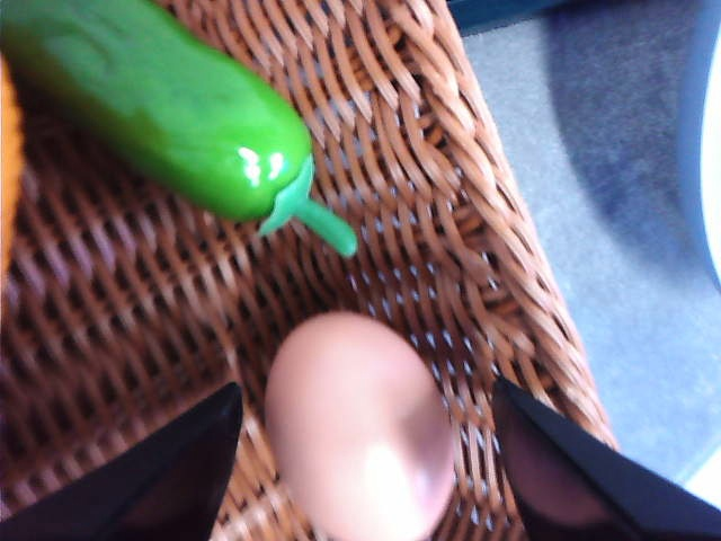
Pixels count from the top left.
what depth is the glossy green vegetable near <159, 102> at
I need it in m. 0.101 m
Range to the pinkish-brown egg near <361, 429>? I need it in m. 0.115 m
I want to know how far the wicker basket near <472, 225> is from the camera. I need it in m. 0.118 m
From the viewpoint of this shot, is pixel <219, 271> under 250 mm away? yes
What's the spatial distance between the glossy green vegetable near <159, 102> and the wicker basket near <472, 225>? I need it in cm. 7.1 cm
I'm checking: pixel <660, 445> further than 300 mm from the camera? no
